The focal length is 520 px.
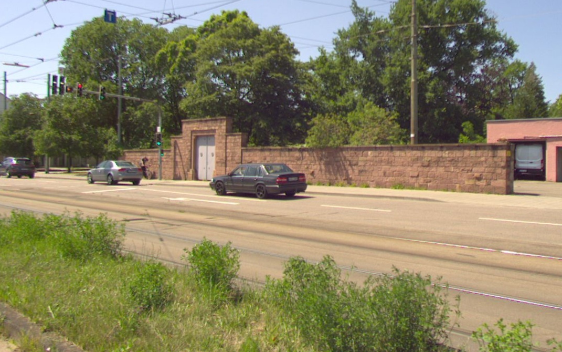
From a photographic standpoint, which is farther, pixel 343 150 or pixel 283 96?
pixel 283 96

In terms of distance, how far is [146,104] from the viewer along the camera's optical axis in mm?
42551

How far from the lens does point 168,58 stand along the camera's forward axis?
4895 cm

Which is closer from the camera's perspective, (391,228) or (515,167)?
(391,228)

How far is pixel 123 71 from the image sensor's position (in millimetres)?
49309

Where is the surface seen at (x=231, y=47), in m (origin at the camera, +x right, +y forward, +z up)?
(-3.64, 39.30, 9.30)

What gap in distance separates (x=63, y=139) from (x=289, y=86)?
91.2 feet

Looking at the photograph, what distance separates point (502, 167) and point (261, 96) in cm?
2335

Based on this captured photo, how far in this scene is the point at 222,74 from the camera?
131 ft

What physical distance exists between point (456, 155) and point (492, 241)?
449 inches

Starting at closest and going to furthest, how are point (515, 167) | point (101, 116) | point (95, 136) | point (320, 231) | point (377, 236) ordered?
point (377, 236) → point (320, 231) → point (515, 167) → point (101, 116) → point (95, 136)

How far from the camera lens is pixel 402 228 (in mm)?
12682

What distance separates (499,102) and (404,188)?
46.7 meters

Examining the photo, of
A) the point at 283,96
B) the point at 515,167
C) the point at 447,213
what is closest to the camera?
the point at 447,213

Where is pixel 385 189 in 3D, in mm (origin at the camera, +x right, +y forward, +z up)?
(4703, 23118, -604)

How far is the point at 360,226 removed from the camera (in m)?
12.6

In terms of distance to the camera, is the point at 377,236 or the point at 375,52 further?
the point at 375,52

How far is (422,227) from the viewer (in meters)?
12.8

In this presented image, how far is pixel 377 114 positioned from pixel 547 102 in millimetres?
43869

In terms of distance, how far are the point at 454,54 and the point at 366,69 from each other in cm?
748

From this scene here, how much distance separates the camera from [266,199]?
21.5 metres

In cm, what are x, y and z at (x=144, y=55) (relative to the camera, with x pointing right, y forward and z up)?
(-1212, 4776, 1045)

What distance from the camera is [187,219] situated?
570 inches
